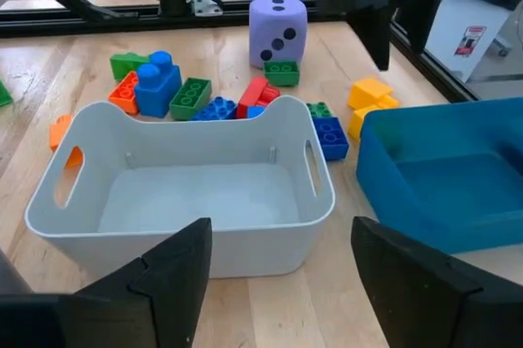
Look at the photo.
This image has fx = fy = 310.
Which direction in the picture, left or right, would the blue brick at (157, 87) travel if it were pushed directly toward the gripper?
Right
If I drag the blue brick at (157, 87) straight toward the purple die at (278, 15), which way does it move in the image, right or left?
Right
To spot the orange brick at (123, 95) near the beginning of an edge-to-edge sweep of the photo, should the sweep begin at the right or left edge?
Left
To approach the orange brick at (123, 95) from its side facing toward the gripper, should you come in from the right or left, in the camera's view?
Right
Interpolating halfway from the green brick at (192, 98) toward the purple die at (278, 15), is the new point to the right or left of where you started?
Right
